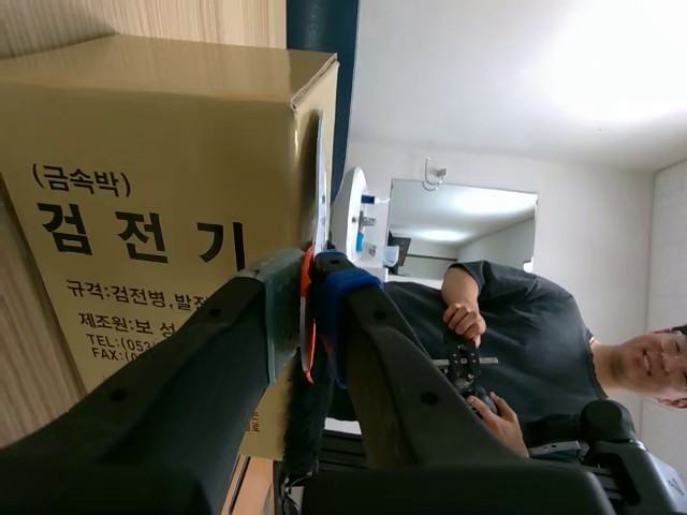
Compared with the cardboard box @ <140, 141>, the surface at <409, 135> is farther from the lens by 2.34 metres.
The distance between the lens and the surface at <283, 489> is 0.76 metres.
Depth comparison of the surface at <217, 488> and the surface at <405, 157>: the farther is the surface at <405, 157>.
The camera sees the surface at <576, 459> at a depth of 0.84 metres.
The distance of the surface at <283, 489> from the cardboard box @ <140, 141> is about 0.79 metres.
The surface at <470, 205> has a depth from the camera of 2.73 metres.
